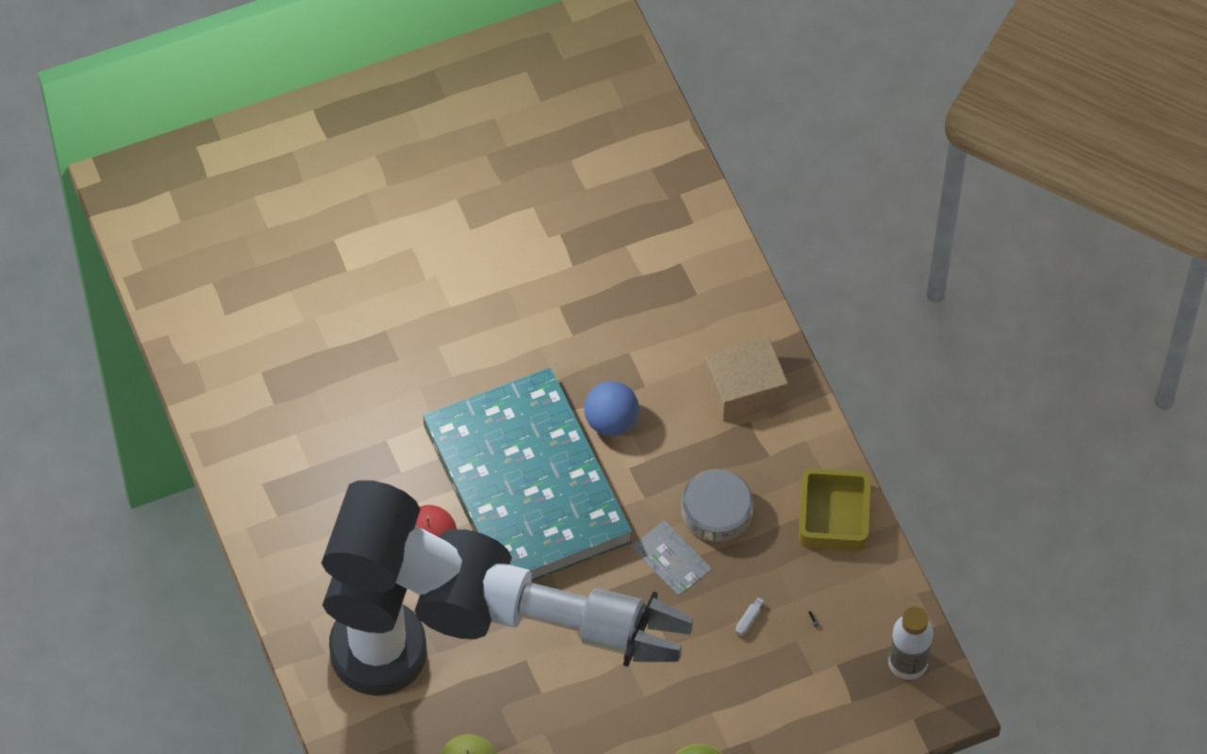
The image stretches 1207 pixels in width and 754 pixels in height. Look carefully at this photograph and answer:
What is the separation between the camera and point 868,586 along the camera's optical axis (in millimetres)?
4746

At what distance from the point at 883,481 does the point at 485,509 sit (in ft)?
4.052

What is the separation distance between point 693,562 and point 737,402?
20.8cm

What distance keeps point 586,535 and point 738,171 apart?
149.3 cm

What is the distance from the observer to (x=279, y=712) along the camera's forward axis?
5.677m

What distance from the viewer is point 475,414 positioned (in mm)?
4825

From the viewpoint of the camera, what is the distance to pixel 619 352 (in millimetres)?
4902

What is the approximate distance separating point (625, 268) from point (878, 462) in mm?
1028

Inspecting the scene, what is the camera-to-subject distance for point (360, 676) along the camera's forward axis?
182.89 inches

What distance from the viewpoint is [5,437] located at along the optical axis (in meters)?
5.893

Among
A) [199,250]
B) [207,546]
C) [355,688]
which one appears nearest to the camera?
[355,688]

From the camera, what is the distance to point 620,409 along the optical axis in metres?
4.793

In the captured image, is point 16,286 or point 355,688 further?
point 16,286

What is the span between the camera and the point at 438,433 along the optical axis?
4.812 m

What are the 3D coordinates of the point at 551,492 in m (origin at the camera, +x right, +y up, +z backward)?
(-0.063, -0.138, -4.773)

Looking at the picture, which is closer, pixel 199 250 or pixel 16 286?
pixel 199 250

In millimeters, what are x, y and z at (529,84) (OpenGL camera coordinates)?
(-94, 374, -5096)
